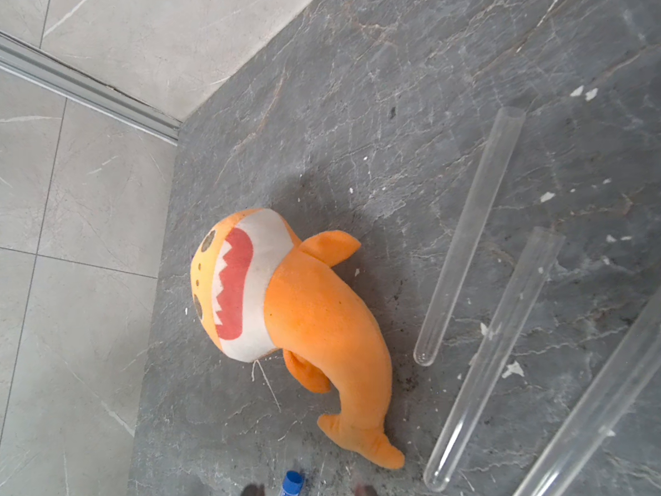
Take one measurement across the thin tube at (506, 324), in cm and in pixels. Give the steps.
Physical size ≈ 15.3 cm
Edges: (431, 489), (550, 231)
Apparent size = √((550 − 431)² + (489 − 231)²) = 284 px
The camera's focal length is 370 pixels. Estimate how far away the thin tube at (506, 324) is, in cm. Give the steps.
Distance = focal length × physical size ÷ apparent size = 370 × 15.3 ÷ 284 = 19.9 cm
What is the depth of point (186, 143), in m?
0.67
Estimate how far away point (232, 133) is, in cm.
52.6
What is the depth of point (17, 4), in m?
0.51
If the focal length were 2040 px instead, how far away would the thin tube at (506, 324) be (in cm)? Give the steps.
Distance = focal length × physical size ÷ apparent size = 2040 × 15.3 ÷ 284 = 109.9 cm
